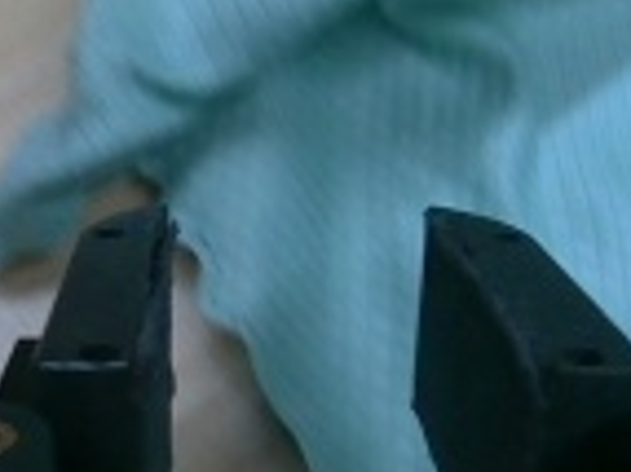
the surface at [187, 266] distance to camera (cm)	12
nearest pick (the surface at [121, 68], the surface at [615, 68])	surface at [121, 68]
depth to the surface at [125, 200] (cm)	13
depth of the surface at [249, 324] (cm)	11
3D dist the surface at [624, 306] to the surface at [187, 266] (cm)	5
